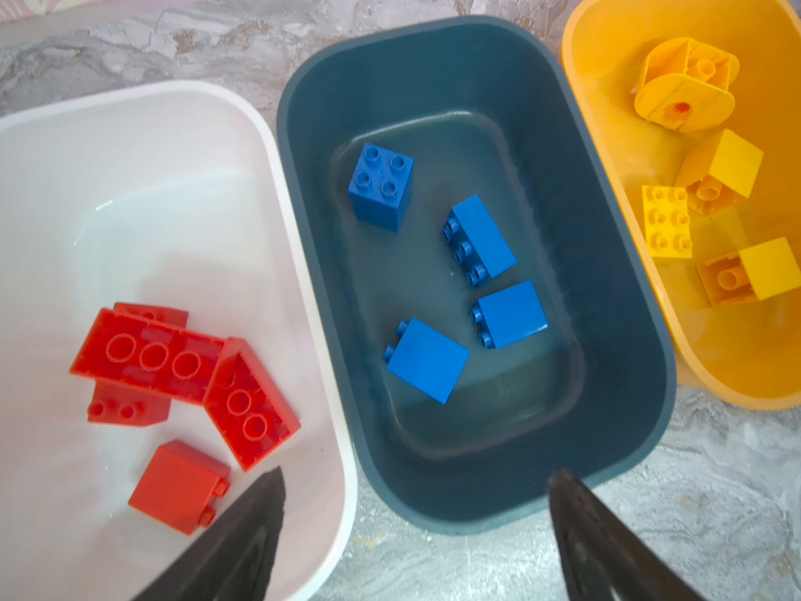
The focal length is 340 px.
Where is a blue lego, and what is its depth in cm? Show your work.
Location: (426, 359)
Endpoints: (398, 342), (457, 378)
Apparent span = sqrt((457 - 398)**2 + (378 - 342)**2) = 69 px
Real span ~ 3.9 cm
Depth = focal length * real span / apparent span = 340 * 3.9 / 69 = 19.2 cm
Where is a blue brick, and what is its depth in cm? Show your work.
Location: (472, 234)
Endpoints: (454, 205), (495, 276)
Apparent span = sqrt((495 - 454)**2 + (276 - 205)**2) = 82 px
Real span ~ 4.8 cm
Depth = focal length * real span / apparent span = 340 * 4.8 / 82 = 19.9 cm
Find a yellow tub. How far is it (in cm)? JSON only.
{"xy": [776, 351], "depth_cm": 22.3}
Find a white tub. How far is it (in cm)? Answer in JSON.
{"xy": [112, 197], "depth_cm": 21.7}
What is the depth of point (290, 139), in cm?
17.7
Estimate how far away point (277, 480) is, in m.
0.090
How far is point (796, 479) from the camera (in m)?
0.232
